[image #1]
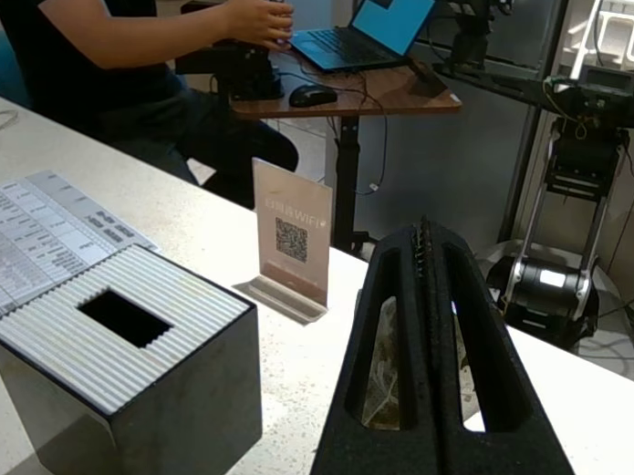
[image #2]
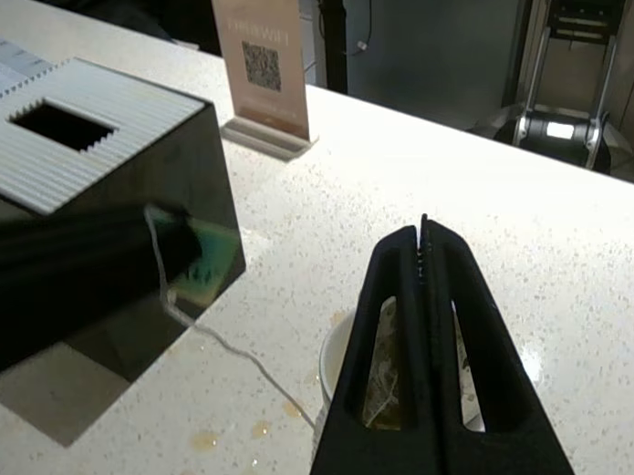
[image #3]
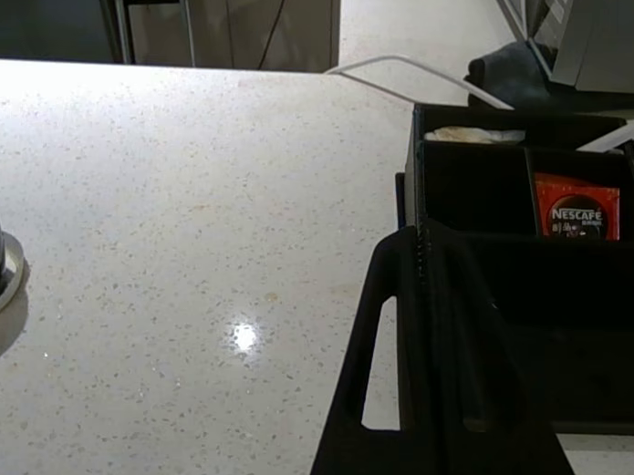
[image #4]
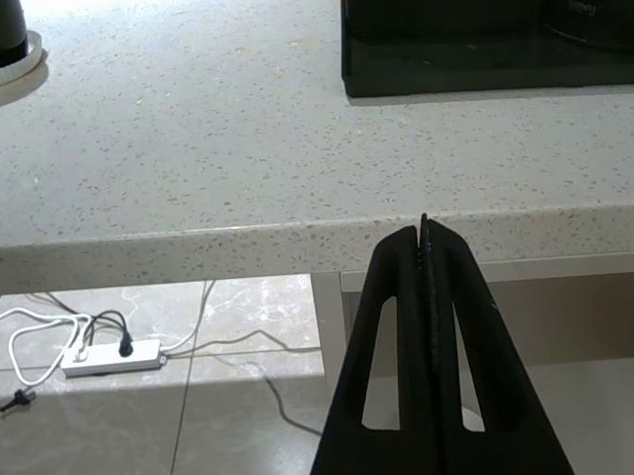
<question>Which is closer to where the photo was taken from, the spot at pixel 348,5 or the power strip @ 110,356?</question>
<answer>spot at pixel 348,5</answer>
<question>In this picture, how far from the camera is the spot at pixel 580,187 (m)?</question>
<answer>0.33</answer>
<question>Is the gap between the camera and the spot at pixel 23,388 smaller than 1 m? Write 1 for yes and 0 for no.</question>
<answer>0</answer>
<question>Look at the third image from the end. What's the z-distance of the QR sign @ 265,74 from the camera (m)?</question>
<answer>0.59</answer>
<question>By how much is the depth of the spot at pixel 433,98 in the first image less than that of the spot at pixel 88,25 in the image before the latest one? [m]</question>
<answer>0.37</answer>
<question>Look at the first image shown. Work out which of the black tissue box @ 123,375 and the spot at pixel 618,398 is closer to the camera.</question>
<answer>black tissue box @ 123,375</answer>
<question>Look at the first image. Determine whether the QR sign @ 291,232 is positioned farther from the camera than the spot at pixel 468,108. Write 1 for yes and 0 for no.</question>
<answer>0</answer>
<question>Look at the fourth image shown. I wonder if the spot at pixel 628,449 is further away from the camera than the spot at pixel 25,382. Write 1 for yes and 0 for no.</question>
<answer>0</answer>
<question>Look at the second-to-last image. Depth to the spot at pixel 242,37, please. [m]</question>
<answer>1.83</answer>
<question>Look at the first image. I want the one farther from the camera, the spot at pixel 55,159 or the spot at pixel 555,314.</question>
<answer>spot at pixel 555,314</answer>
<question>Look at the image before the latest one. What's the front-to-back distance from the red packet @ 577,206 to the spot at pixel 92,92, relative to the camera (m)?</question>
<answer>0.23</answer>
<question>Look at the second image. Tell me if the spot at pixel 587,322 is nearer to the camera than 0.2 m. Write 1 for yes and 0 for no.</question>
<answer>0</answer>
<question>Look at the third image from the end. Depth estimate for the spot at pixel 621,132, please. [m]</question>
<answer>1.65</answer>
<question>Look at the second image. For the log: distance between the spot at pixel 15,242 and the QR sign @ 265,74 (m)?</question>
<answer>0.49</answer>
